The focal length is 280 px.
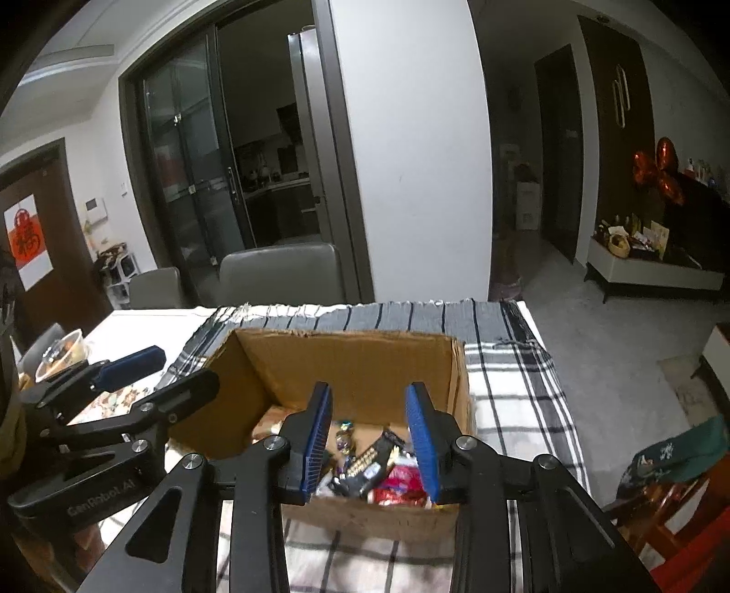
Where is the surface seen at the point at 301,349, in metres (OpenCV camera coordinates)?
(-0.067, 0.034, 0.271)

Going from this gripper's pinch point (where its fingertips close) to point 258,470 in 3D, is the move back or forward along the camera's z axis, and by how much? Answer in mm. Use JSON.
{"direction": "back", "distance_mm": 66}

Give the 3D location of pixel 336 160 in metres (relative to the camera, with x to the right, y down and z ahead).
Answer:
(-0.154, -0.724, 1.178)

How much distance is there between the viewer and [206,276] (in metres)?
1.75

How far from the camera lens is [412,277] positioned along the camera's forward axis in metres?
1.38

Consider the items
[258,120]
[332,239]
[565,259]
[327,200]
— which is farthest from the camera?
[258,120]

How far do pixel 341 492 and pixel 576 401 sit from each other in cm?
129.8

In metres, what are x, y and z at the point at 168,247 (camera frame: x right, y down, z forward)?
(-1.492, -0.494, 1.663)

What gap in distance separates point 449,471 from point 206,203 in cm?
184.5

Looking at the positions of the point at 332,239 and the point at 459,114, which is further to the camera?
the point at 332,239

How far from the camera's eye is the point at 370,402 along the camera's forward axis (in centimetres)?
29.8

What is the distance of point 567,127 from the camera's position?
1.67 meters

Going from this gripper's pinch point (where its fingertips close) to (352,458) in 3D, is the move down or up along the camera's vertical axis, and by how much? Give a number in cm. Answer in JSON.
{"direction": "down", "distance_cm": 12.3}

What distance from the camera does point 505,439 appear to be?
285 millimetres

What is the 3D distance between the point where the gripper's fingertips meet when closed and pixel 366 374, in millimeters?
146

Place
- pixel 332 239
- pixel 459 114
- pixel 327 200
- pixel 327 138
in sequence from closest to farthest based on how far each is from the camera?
1. pixel 459 114
2. pixel 327 138
3. pixel 327 200
4. pixel 332 239

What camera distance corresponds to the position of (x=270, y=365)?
297 millimetres

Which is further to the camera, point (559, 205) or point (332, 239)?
point (559, 205)

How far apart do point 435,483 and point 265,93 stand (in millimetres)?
3954

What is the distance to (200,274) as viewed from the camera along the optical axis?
1.75 m

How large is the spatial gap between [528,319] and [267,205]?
349.6 centimetres

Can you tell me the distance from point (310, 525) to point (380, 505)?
0.17 meters

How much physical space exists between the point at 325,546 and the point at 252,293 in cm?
60.8

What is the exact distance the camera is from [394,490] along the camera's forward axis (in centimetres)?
24.0

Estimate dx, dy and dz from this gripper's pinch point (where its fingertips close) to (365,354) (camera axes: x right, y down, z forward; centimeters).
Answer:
(-0.4, 0.0, 12.8)

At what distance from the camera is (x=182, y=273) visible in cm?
174.8

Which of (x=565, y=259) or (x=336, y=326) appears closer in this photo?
(x=336, y=326)
